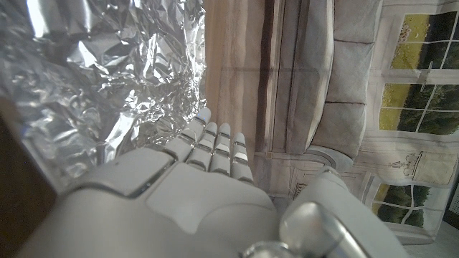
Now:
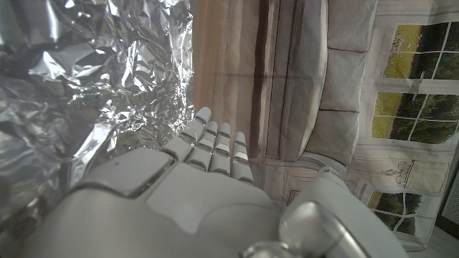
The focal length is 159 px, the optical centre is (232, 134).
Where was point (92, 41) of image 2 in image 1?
[118, 32]
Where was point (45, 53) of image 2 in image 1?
[80, 42]
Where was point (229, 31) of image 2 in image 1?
[234, 25]
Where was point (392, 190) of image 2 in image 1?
[400, 183]
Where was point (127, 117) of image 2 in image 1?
[148, 108]
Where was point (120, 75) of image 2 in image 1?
[141, 66]
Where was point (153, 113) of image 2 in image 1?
[169, 105]
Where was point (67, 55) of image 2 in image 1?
[97, 45]
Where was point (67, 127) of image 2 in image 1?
[98, 114]
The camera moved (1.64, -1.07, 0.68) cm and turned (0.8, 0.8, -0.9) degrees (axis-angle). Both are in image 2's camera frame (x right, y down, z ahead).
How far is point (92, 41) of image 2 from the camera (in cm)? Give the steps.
Match in image 1: (118, 32)
Lens distortion: small, but non-square pixels can throw off triangulation
Estimated depth ≈ 13.7 cm
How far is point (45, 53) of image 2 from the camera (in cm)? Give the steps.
Match in image 1: (80, 42)
Lens distortion: small, but non-square pixels can throw off triangulation
Estimated depth ≈ 10.7 cm
